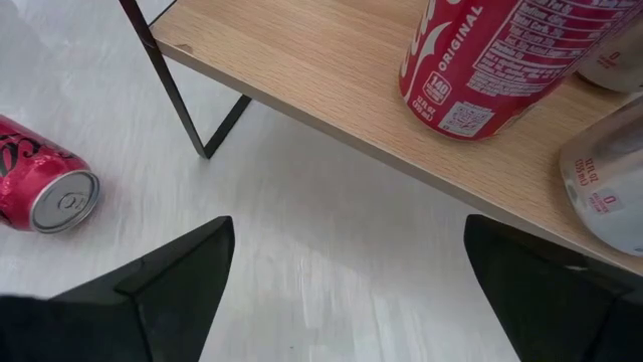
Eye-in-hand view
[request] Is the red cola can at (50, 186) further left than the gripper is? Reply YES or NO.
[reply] YES
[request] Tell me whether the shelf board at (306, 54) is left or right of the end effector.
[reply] left
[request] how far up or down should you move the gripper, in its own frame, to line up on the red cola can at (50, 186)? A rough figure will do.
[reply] down by 0.03 m
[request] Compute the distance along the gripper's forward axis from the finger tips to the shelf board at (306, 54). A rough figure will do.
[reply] 0.10 m
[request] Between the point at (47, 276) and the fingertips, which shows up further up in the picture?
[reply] the fingertips
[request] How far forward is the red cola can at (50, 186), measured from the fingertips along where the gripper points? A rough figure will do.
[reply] 0.11 m
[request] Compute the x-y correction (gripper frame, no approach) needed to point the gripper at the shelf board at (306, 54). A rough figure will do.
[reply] left by 0.02 m, up by 0.06 m
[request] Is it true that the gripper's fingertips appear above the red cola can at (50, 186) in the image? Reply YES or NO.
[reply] NO
